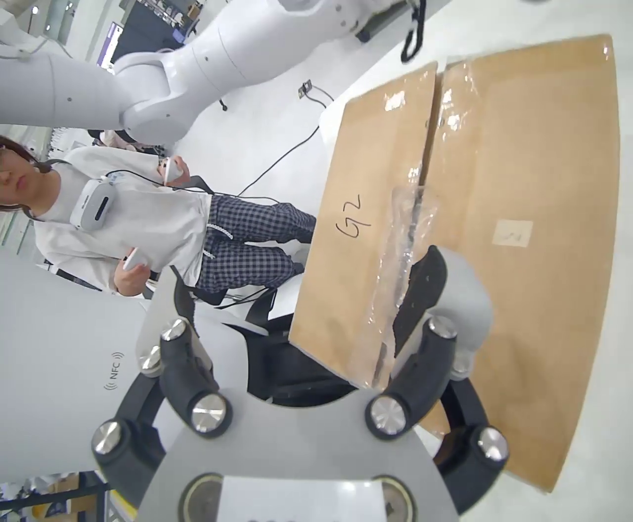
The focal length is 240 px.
**Question:** Can you tell how far pixel (174, 125) is from the camera?
(1) 0.320 m
(2) 0.211 m
**Answer:** 1

**Question:** Can you tell how far pixel (395, 195) is from the camera?
(1) 0.220 m
(2) 0.314 m
**Answer:** 1

**Question:** Can you tell how far pixel (296, 191) is from the camera?
(1) 1.460 m
(2) 0.721 m
(3) 0.176 m
(4) 0.356 m
**Answer:** 1

**Question:** Can you tell how far pixel (323, 230) is from the camera?
(1) 0.672 m
(2) 0.424 m
(3) 0.268 m
(4) 1.064 m
**Answer:** 3

**Question:** Can you tell how far pixel (526, 337) is from the camera?
(1) 0.205 m
(2) 0.493 m
(3) 0.133 m
(4) 0.318 m
**Answer:** 3

